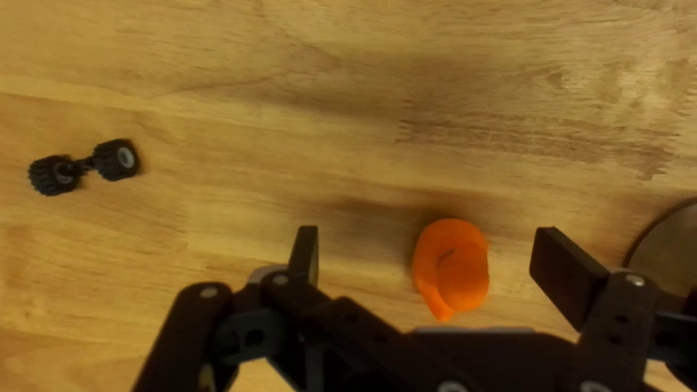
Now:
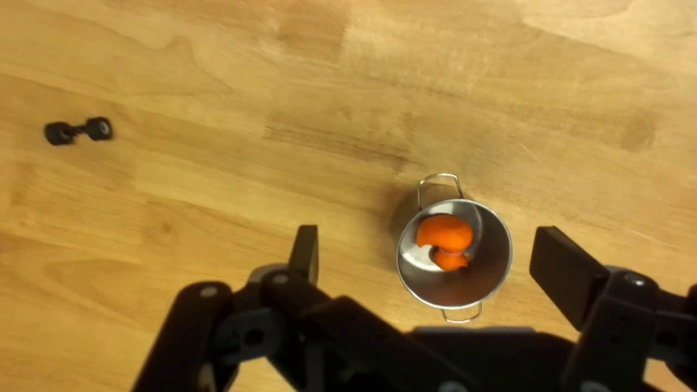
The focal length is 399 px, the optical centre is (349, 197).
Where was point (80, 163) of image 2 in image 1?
[98, 216]
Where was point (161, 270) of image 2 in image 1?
hidden
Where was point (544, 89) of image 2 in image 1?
out of view
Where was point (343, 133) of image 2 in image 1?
[546, 116]
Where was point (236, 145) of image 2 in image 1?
[349, 160]
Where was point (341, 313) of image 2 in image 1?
on the gripper
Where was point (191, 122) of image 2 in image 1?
[269, 128]
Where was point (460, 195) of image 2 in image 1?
out of view
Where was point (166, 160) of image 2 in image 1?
[232, 198]
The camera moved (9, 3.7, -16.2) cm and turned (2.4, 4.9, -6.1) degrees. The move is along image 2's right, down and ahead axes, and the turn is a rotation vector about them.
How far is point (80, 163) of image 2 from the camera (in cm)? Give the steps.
Match in image 1: (98, 216)
Lens distortion: small
With the camera's turn undone = (98, 216) rotated by (-2.4, -4.9, 6.1) degrees = (46, 204)
Shift in y = 204 − 163 = 41 px
Pixels from centre = 204 − 197 = 7 px
Depth = (focal length × move down − pixels from centre × move ahead) / shift = (399 × 3.7 − 7 × (-16.2)) / 41 = (1476.3 − (-113.4)) / 41 = 1589.7 / 41 = 38.8 cm
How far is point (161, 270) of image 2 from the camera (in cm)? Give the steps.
Match in image 1: hidden, so can't triangulate
Depth by eye ≈ 40.9 cm
